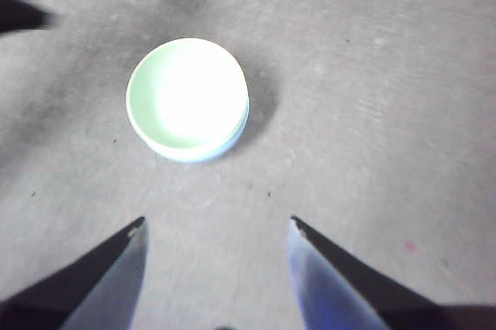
depth of the pale green bowl	51.5 cm
breadth of the pale green bowl	13.8 cm
